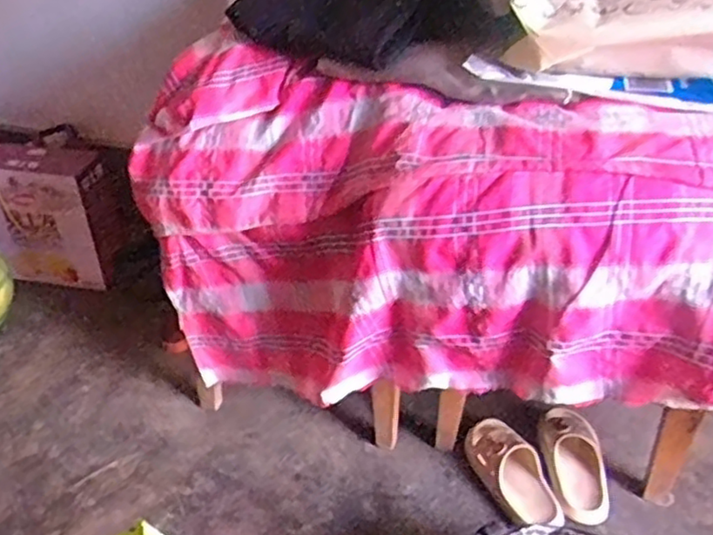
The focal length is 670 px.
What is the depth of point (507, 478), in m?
1.103
